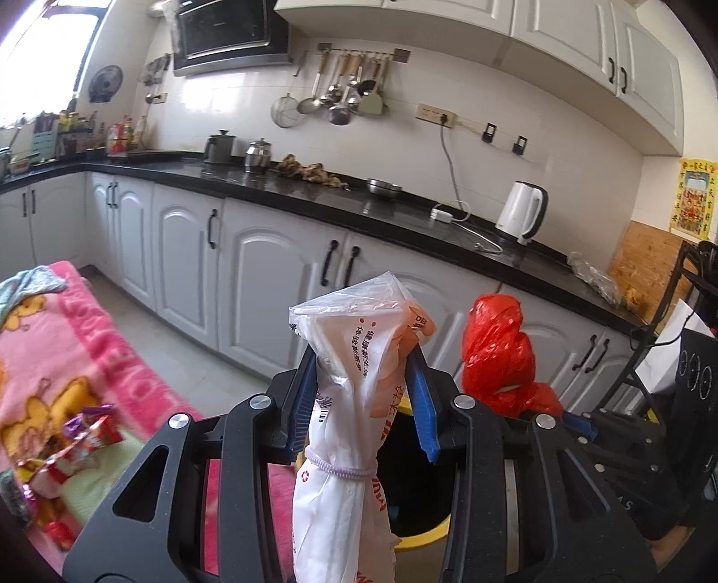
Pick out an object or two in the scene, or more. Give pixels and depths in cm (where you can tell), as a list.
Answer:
- red bag (498, 350): 14.3 cm
- pink blanket (67, 350)
- white plastic bag (355, 426): 9.3 cm
- black stand (693, 396)
- steel bowl (384, 187): 97.6 cm
- kettle (523, 211): 83.1 cm

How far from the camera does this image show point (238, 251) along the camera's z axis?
756 millimetres

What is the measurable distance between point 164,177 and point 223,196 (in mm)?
305

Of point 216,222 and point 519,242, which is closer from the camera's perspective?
point 216,222

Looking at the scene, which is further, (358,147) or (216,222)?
(358,147)

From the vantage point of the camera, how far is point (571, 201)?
906mm

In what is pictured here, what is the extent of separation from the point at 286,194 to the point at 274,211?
2.52 inches

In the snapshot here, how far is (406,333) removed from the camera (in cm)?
10.2

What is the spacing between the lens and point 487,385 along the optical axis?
14.3 centimetres

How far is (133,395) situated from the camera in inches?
9.46

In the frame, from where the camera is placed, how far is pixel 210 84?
1.11 metres

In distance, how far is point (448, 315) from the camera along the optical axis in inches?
25.96

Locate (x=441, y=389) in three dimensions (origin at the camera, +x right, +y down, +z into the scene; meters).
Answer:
(0.028, 0.035, 0.085)

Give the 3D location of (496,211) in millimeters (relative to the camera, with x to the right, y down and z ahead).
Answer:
(576, -309, 1025)

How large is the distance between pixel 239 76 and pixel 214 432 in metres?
1.64

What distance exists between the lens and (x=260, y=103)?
109.7cm

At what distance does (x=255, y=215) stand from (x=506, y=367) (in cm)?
71.1

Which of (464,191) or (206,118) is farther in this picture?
(206,118)
